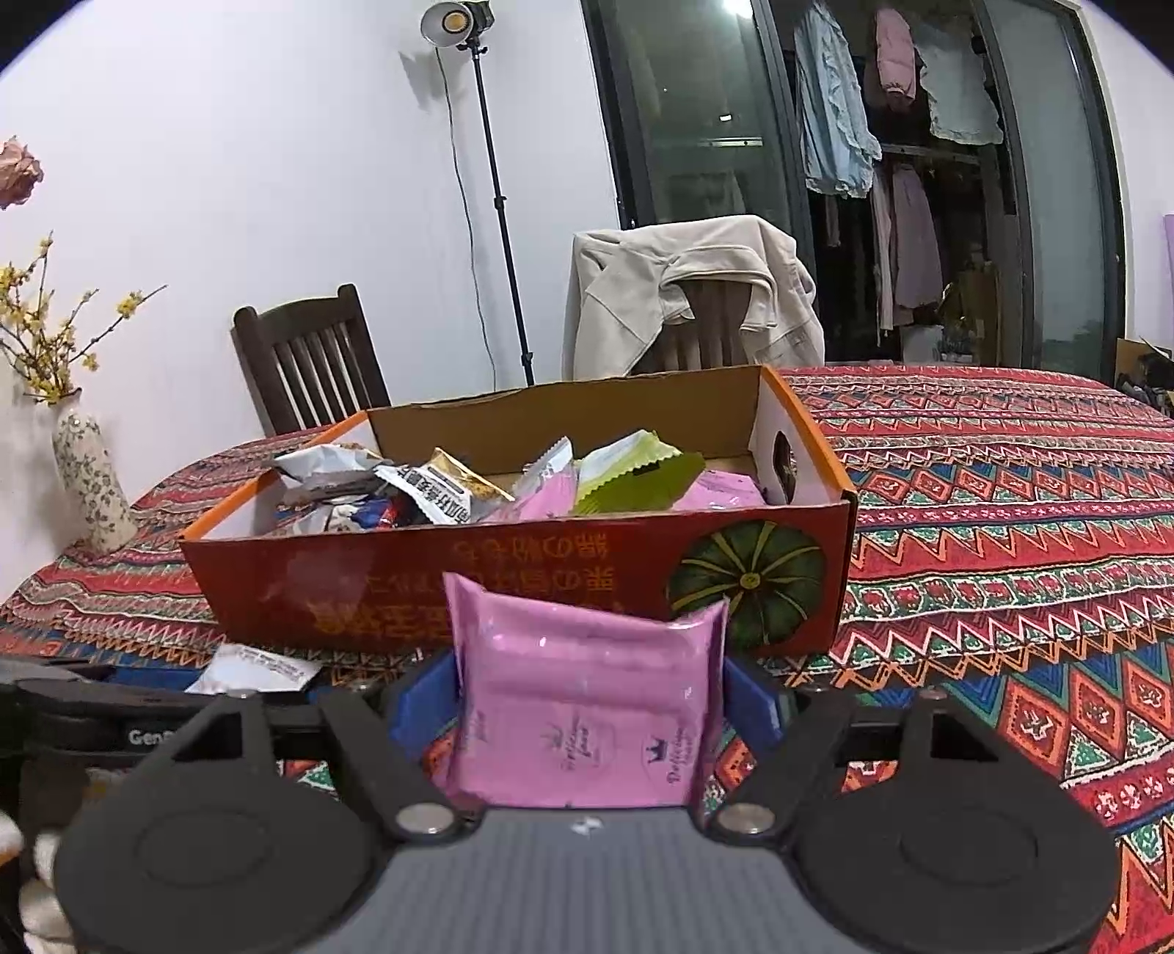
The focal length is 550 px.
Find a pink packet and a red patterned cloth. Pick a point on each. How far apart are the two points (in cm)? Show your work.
Pink packet: pixel (580, 707), depth: about 11.5 cm
Red patterned cloth: pixel (1012, 558), depth: about 22.9 cm
Offset in the image plane: about 23.2 cm
Depth offset = 22.9 - 11.5 = 11.4 cm
Straight-line distance = sqrt(offset in the image plane^2 + depth offset^2) = sqrt(23.2^2 + 11.4^2) = 25.8 cm
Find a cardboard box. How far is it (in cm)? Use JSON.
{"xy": [340, 591], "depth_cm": 22.5}
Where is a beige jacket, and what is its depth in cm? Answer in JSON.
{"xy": [625, 276], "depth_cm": 107.9}
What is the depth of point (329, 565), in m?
0.217
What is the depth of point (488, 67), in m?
1.345
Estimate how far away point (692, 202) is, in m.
1.739
